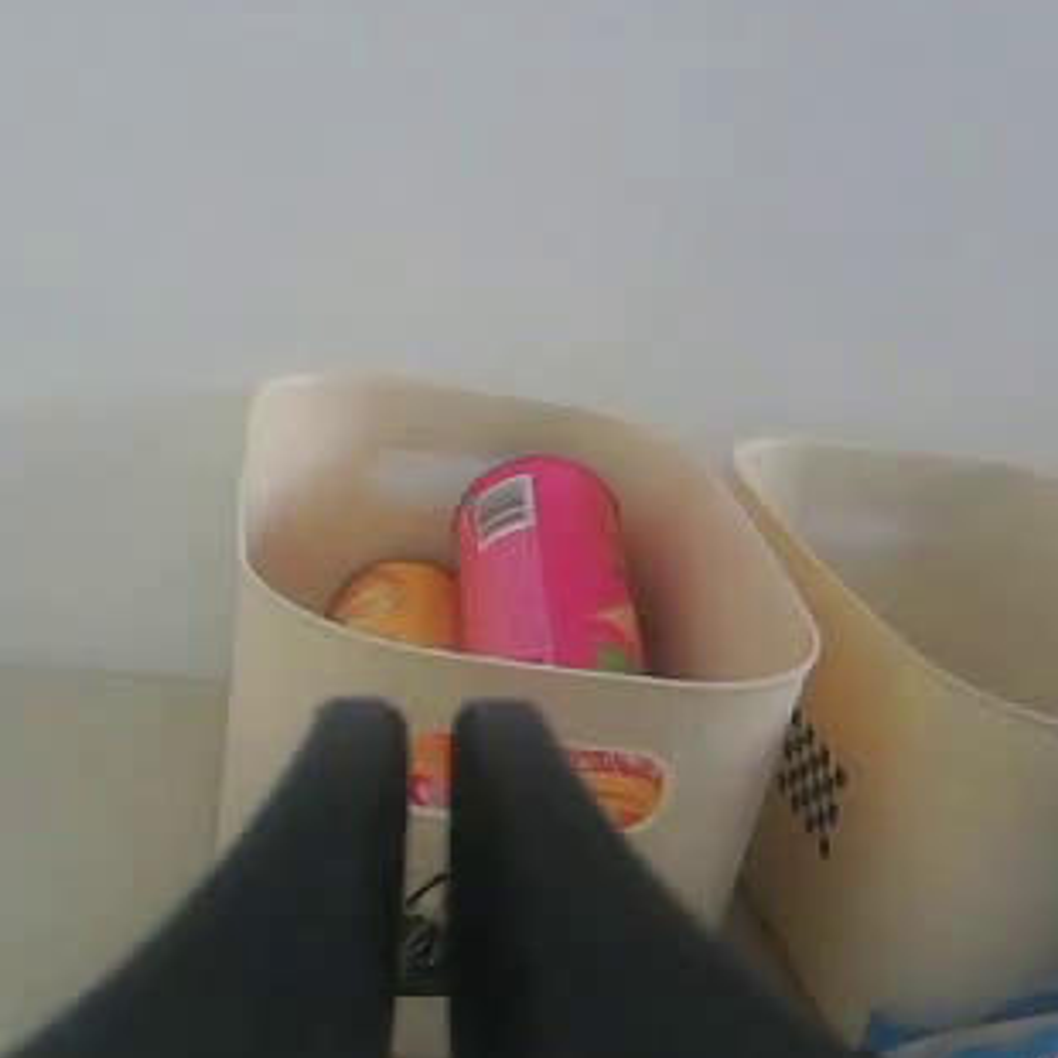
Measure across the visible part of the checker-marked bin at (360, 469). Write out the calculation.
Real size ≈ 15.8 cm
Edge pixels: (240, 599), (796, 690)
Size in the image = √((796 − 240)² + (690 − 599)²) = 563 px
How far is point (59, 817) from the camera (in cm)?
60.2
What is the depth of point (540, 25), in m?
0.625
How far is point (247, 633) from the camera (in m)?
0.485
